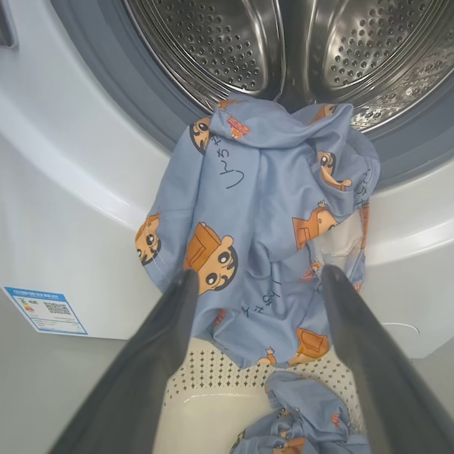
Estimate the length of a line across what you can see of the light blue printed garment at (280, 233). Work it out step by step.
True size ≈ 18.0 cm
Edges: (149, 215), (363, 245)
Apparent size = √((363 − 149)² + (245 − 215)²) = 216 px
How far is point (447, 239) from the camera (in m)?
0.28
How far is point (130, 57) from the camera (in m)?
0.20
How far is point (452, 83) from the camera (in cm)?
26.3
